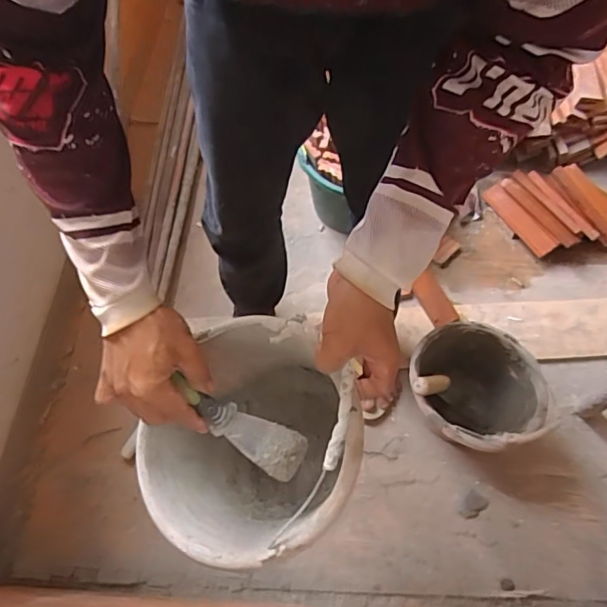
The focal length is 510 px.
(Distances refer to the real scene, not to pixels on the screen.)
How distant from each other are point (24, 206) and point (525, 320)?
3.720 ft

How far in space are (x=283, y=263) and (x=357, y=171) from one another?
0.272 m

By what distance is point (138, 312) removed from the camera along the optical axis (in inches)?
17.62

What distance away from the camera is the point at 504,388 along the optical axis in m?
1.058

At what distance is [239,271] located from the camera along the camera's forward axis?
950mm

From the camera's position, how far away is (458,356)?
1091mm

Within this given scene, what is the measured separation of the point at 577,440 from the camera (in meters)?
1.115

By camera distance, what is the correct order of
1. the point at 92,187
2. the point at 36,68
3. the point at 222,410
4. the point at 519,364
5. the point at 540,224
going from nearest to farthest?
the point at 36,68 → the point at 92,187 → the point at 222,410 → the point at 519,364 → the point at 540,224

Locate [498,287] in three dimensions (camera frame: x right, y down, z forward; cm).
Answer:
(48.9, -3.9, 128.3)

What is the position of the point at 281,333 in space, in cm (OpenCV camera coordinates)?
(-2.1, 2.8, 49.0)

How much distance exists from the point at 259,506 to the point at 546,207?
1.083 metres

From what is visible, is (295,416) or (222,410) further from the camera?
(295,416)

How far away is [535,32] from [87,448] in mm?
1140

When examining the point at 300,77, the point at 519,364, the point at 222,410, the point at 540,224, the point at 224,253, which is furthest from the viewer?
the point at 540,224

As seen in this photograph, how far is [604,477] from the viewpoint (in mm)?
1071

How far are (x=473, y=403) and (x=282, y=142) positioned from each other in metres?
0.700

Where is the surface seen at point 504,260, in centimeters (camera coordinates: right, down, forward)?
(51.7, -11.1, 131.5)

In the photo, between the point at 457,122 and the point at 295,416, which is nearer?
the point at 457,122

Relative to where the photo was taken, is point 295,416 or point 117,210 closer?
point 117,210

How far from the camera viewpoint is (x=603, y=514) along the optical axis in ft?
3.411

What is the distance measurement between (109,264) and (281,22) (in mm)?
335

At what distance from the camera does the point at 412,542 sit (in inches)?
39.89

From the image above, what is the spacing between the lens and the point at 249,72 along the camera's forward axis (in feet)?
2.012
